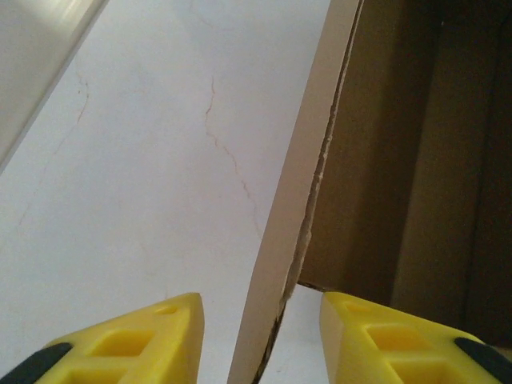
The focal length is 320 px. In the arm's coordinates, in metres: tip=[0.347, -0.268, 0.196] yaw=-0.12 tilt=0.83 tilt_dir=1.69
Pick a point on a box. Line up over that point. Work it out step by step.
Box: at (392, 207)
Where the gripper would land: (317, 306)
Error right in the picture ≈ 0.061 m
Error up in the picture ≈ 0.064 m
Picture right, in the arm's axes = (cos(yaw), sin(yaw)) = (cos(-0.12), sin(-0.12)) = (0.993, -0.120)
Picture up, in the arm's axes = (-sin(yaw), cos(yaw)) = (0.120, 0.993)
Move = error right × picture right + error up × picture up = 0.061 × (0.993, -0.120) + 0.064 × (0.120, 0.993) = (0.068, 0.056) m
Target = tip + move = (0.347, -0.268) + (0.068, 0.056) = (0.415, -0.212) m
Length of the move = √(0.068² + 0.056²) = 0.088 m
Lined up before the move (within 0.02 m)? 0.088 ≥ 0.02, so no
